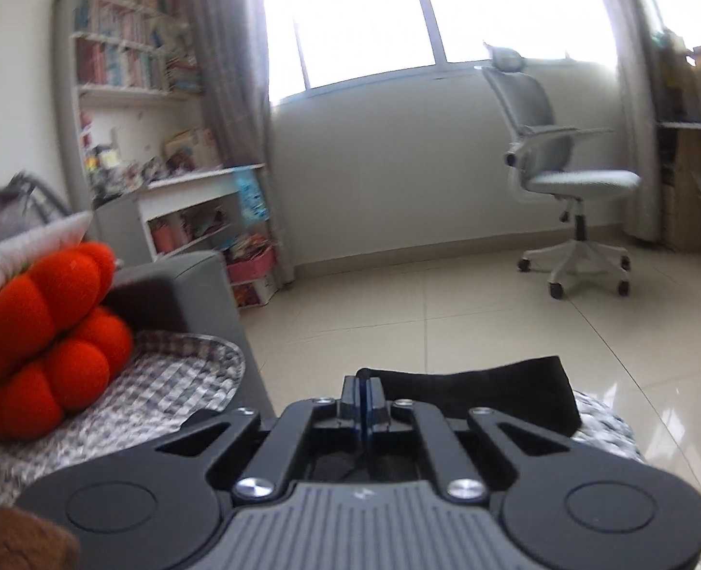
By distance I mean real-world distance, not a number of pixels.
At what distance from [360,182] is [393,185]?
0.638 ft

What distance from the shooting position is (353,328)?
1.48 m

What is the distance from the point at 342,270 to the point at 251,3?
1.74 metres

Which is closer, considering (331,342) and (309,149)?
(331,342)

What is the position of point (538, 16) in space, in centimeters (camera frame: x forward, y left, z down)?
(145.7, -109.0, -160.5)

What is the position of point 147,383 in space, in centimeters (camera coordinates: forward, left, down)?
(51.2, 33.9, 15.9)

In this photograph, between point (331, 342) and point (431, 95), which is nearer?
point (331, 342)

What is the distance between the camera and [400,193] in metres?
2.00

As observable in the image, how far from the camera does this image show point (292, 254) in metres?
2.22

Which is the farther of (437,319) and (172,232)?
(172,232)

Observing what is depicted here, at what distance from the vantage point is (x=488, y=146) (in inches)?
71.32

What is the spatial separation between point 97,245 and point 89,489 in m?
0.68

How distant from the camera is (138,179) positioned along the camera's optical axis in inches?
56.86

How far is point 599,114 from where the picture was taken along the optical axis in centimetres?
150.5

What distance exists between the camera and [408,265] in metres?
2.08

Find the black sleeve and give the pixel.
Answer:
[479, 388]

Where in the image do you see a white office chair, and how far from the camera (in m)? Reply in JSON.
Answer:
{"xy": [576, 185], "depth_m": 1.169}

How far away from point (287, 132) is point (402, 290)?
3.740 ft

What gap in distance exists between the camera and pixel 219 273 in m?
0.72
